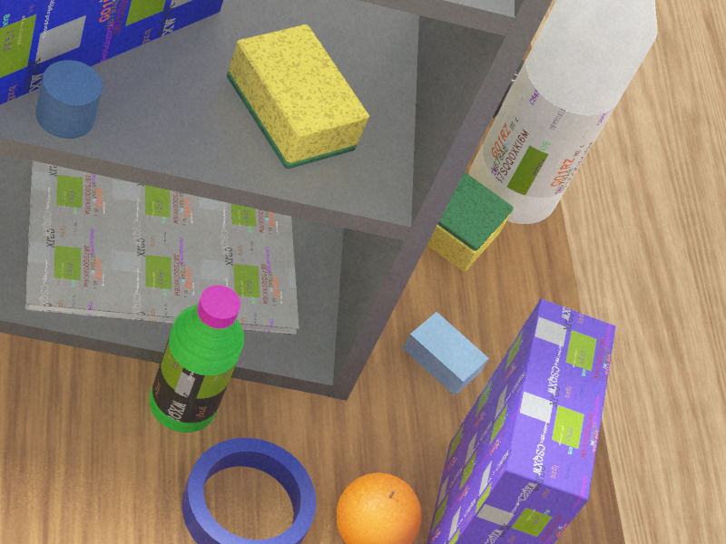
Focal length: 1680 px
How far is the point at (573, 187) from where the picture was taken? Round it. 2.9 m
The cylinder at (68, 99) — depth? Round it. 1.1 m
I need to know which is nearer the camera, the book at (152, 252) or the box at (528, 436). the box
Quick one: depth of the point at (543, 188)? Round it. 1.5 m
